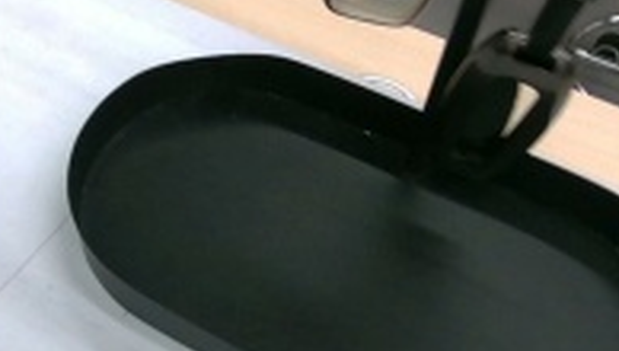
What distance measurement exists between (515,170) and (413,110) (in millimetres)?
57

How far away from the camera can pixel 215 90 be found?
378 mm

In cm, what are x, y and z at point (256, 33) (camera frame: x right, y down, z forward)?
(-3.5, -9.2, 44.7)

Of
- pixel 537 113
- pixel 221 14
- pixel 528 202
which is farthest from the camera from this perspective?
pixel 221 14

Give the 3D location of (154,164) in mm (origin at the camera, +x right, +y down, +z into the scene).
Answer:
(-80, -6, 352)

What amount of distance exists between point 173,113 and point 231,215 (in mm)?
71

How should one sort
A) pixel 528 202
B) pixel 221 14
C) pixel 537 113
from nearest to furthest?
pixel 537 113, pixel 528 202, pixel 221 14

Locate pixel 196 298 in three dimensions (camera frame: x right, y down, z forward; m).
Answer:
(-0.052, 0.055, 0.311)

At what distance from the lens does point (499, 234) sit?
1.164ft

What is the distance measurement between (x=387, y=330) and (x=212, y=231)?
0.093 m

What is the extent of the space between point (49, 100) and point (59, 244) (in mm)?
95

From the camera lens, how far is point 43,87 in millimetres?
377

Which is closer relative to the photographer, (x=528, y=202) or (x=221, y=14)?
(x=528, y=202)

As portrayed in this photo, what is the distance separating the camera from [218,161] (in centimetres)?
35.9

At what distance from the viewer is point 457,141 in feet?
1.098

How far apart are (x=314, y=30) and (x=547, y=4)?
224mm

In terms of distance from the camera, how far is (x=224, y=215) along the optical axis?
34.0 cm

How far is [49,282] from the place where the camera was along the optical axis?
12.05 inches

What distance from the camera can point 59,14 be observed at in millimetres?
415

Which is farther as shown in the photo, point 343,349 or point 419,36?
point 419,36

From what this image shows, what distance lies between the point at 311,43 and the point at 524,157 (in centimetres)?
16.1

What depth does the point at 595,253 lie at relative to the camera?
353mm

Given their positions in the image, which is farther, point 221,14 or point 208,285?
point 221,14
